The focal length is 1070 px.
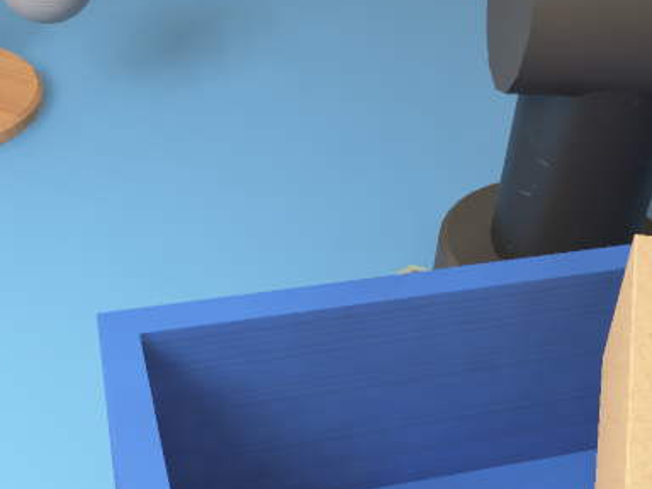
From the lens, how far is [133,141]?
0.701 m

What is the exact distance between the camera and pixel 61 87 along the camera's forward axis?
748 millimetres

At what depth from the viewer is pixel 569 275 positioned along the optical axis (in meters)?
0.432

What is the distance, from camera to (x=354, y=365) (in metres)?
0.432

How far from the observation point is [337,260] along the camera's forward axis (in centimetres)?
61.9

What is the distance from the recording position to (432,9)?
0.875 metres

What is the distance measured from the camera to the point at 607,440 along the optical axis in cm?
36.7

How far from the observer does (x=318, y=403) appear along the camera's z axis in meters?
0.440
